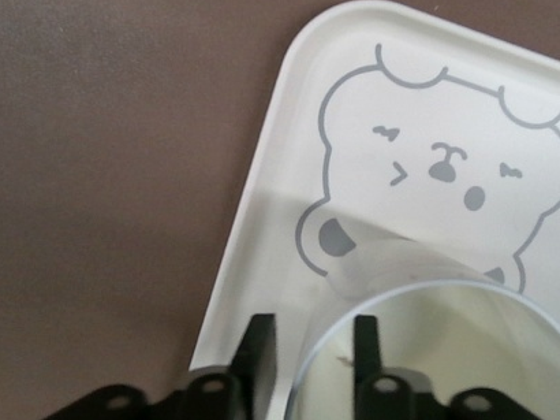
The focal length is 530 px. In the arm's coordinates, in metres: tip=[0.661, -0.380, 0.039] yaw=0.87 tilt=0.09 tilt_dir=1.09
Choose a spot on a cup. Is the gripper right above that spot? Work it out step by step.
Cup: pixel (444, 379)
Where the gripper would land: (312, 365)
Gap right in the picture ≈ 0.049 m
Gap up in the picture ≈ -0.021 m
Picture right, in the arm's axes = (cos(yaw), sin(yaw)) = (cos(0.87), sin(0.87)) = (0.645, 0.764)
Picture up, in the arm's axes = (-sin(yaw), cos(yaw)) = (-0.764, 0.645)
Move = gap right × picture right + gap up × picture up = 0.049 × (0.645, 0.764) + (-0.021) × (-0.764, 0.645) = (0.048, 0.024) m
New position = tip + move = (0.661, -0.380) + (0.048, 0.024) = (0.709, -0.356) m
Distance to move = √(0.048² + 0.024²) = 0.054 m
Lined up (within 0.02 m)? 0.054 ≥ 0.02, so no
